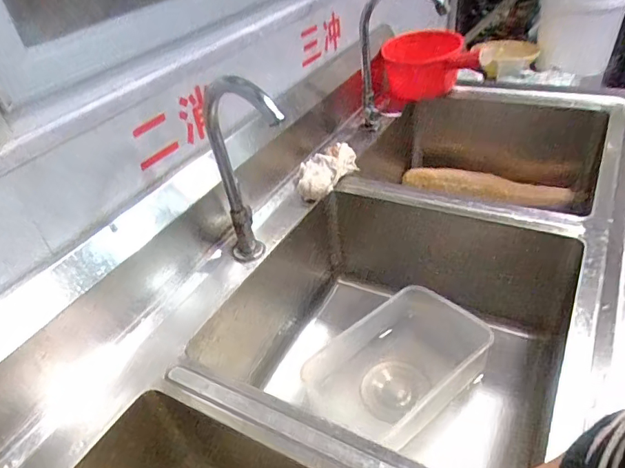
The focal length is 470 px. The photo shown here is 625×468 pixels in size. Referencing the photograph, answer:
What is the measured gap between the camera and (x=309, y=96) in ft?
3.38

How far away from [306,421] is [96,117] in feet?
1.41

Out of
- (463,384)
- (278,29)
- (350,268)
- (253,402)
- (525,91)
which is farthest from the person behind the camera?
(525,91)

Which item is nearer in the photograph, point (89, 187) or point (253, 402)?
point (253, 402)

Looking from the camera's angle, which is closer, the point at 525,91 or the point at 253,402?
the point at 253,402

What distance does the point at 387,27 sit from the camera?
114.7cm

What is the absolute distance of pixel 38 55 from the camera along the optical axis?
1.584ft

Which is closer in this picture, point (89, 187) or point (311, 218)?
point (89, 187)

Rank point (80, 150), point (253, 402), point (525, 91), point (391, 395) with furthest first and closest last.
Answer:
point (525, 91) > point (391, 395) > point (80, 150) > point (253, 402)

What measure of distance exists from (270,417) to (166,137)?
407 millimetres

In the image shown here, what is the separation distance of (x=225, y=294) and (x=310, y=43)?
0.58 metres

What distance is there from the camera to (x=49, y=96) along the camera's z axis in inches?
19.86

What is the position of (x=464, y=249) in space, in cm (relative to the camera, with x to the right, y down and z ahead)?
(25.0, 2.5, 76.6)

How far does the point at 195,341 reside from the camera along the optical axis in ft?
1.99

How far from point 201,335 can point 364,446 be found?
269 millimetres

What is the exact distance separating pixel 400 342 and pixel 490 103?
63.8 centimetres

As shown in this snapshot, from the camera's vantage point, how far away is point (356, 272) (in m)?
0.92

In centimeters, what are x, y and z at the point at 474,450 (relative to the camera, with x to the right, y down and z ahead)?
(23.1, 30.9, 66.6)

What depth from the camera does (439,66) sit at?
3.679 ft

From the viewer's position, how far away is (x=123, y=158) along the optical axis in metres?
0.61

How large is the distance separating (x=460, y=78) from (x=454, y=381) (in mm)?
982

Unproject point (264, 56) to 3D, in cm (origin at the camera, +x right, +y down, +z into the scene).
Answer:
(-9.1, -33.5, 87.7)

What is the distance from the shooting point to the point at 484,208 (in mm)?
712
